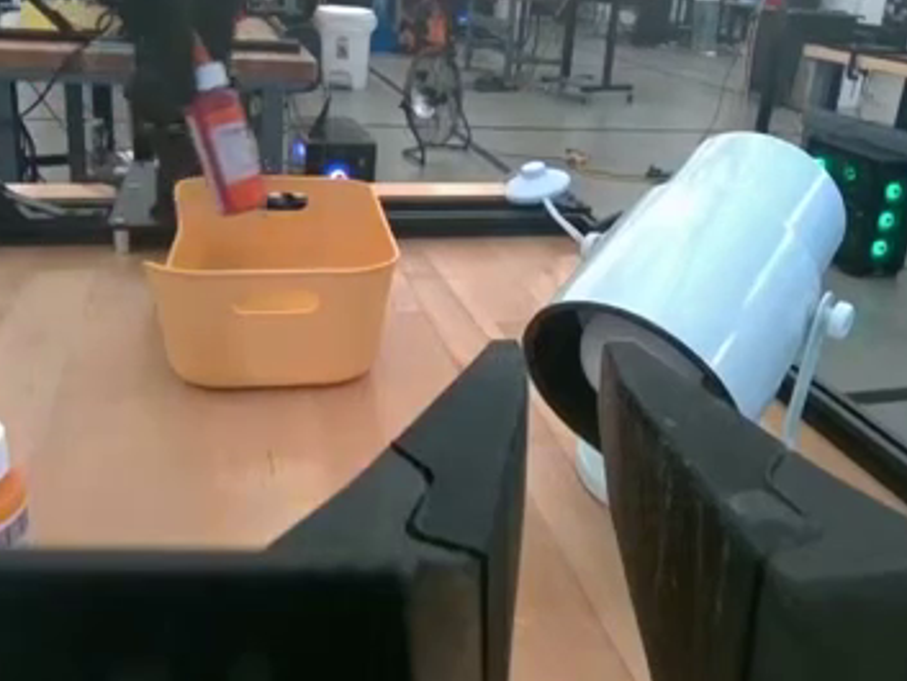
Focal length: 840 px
> Scanning sideways across the image, starting from which edge, left or right, would the white cylindrical cup turn up later?
left
> Would you be wrong to say the white cylindrical cup is in neither the centre nor the left of the picture?
no
